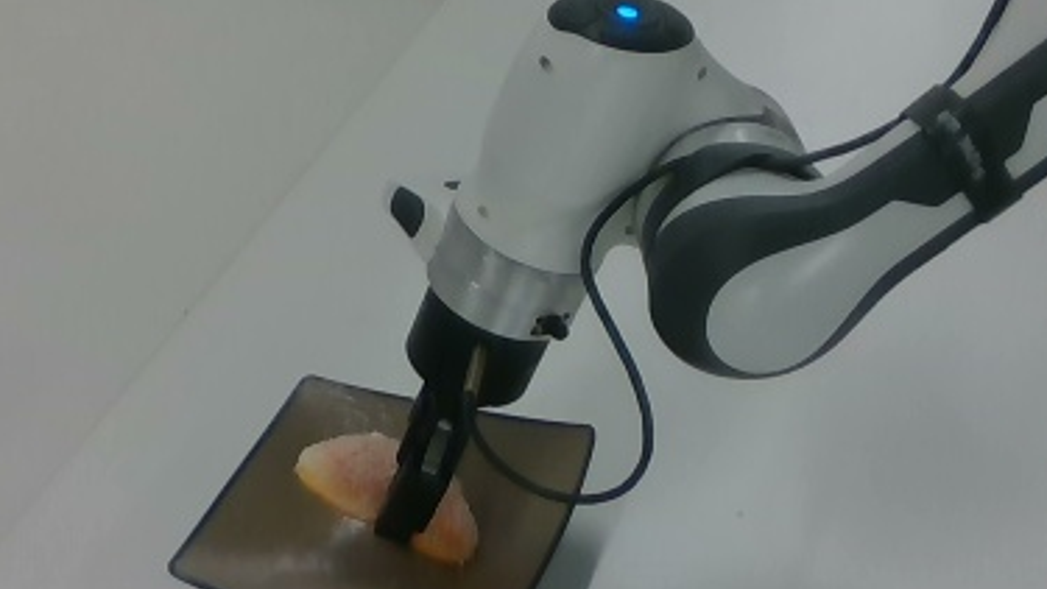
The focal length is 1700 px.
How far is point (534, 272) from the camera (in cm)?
87.6
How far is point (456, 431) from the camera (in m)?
0.95
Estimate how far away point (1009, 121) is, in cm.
76.8
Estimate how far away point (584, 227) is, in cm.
86.7
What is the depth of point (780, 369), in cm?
81.9
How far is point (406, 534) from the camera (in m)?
1.01
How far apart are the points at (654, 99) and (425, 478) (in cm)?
24.8
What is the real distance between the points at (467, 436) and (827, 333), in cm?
24.0
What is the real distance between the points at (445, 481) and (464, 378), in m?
0.06
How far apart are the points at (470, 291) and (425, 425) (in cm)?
9.4
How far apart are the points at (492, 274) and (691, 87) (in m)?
0.14
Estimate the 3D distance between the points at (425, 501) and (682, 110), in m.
0.26
